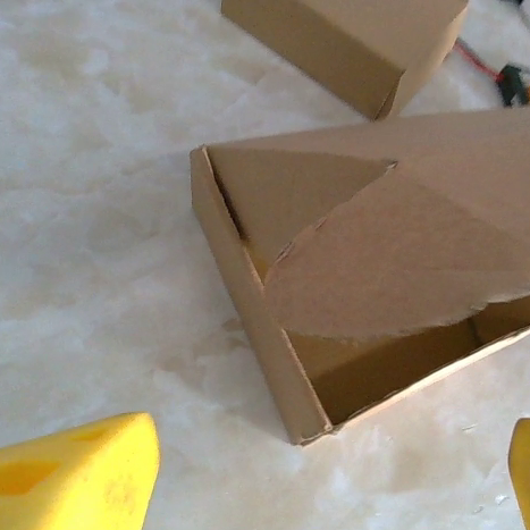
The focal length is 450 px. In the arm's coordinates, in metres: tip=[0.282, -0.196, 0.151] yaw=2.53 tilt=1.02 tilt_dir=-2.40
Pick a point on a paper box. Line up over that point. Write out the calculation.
Paper box: at (400, 243)
Spot straight below the gripper: (233, 489)
Error right in the picture ≈ 0.004 m
Error up in the picture ≈ 0.034 m
Picture right, in the arm's axes = (cos(yaw), sin(yaw)) = (cos(2.53), sin(2.53)) = (-0.819, 0.574)
Picture up, in the arm's axes = (-sin(yaw), cos(yaw)) = (-0.574, -0.819)
Move = error right * picture right + error up * picture up = 0.004 * (-0.819, 0.574) + 0.034 * (-0.574, -0.819) = (-0.023, -0.026) m
New position = tip + move = (0.282, -0.196) + (-0.023, -0.026) = (0.259, -0.222) m
Distance to move = sqrt((-0.023)^2 + (-0.026)^2) = 0.035 m
Lined up to begin with (within 0.02 m)? 0.035 >= 0.02, so no
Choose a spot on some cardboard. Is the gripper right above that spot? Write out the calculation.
Cardboard: at (372, 51)
Spot straight below the gripper: (233, 489)
Error right in the picture ≈ 0.056 m
Error up in the picture ≈ 0.276 m
Picture right, in the arm's axes = (cos(yaw), sin(yaw)) = (cos(2.53), sin(2.53)) = (-0.819, 0.574)
Picture up, in the arm's axes = (-sin(yaw), cos(yaw)) = (-0.574, -0.819)
Move = error right * picture right + error up * picture up = 0.056 * (-0.819, 0.574) + 0.276 * (-0.574, -0.819) = (-0.204, -0.194) m
New position = tip + move = (0.282, -0.196) + (-0.204, -0.194) = (0.078, -0.390) m
Distance to move = sqrt((-0.204)^2 + (-0.194)^2) = 0.282 m
Lined up (within 0.02 m)? 0.282 >= 0.02, so no
